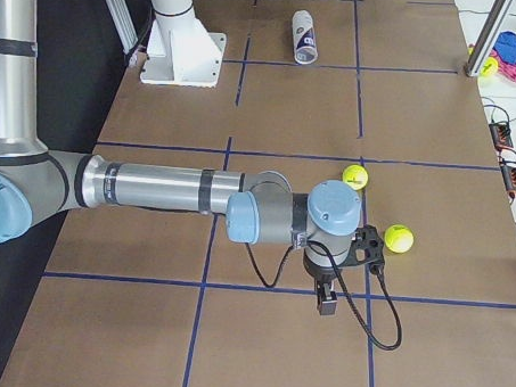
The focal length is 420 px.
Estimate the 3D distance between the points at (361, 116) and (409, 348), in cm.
69.4
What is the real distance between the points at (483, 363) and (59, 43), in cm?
134.4
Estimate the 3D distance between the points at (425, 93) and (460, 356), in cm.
81.7
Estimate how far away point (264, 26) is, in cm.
158.9
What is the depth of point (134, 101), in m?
1.365
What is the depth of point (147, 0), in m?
1.286
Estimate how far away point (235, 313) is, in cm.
98.2
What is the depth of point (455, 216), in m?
1.127
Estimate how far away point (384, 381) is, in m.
0.900
